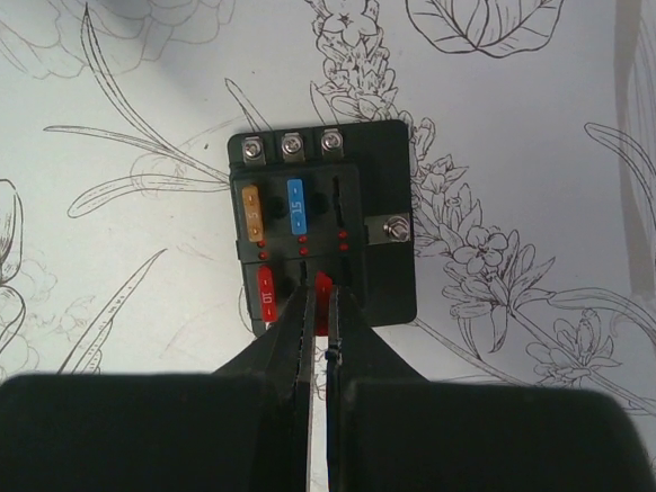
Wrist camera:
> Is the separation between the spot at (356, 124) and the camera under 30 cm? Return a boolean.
True
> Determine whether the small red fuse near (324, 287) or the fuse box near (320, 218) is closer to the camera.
small red fuse
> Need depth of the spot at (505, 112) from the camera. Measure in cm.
17.8
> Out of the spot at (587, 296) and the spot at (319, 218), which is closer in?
spot at (319, 218)
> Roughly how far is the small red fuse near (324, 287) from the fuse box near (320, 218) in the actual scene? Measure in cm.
3.2
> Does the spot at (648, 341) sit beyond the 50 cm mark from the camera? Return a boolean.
False
